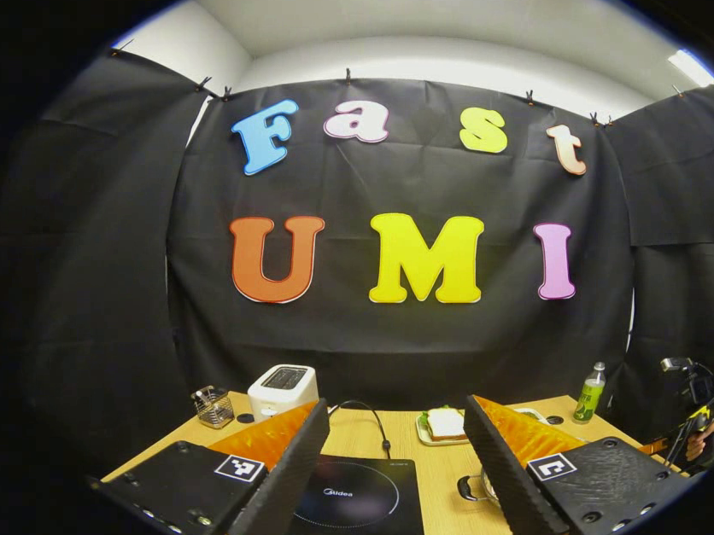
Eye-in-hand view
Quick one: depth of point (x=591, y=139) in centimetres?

80.7

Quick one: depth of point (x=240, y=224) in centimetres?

87.2

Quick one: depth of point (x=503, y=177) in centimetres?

83.7

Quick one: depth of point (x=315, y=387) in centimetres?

65.8

